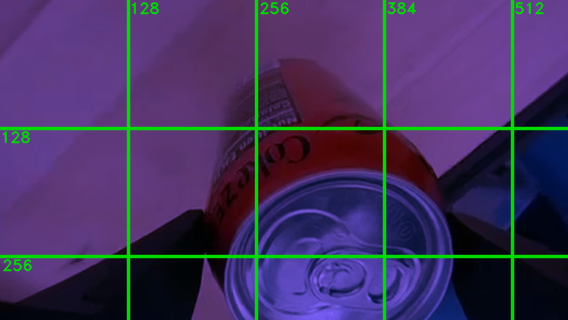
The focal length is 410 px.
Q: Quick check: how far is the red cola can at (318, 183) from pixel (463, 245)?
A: Straight line: 3.9 centimeters.
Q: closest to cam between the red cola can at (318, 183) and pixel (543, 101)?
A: The red cola can at (318, 183) is closer.
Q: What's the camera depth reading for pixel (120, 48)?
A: It's about 18.8 centimeters away.
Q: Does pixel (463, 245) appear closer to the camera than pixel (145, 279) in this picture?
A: no
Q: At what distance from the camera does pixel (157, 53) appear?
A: I'd say 19.0 centimeters.
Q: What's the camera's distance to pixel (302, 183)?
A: It's about 8.7 centimeters away.
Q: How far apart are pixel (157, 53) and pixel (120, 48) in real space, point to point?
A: They're about 1.7 centimeters apart.
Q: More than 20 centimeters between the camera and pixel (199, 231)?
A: no
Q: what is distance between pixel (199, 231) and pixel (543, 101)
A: Best guess: 20.8 centimeters.
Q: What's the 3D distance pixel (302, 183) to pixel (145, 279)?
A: They're about 3.7 centimeters apart.
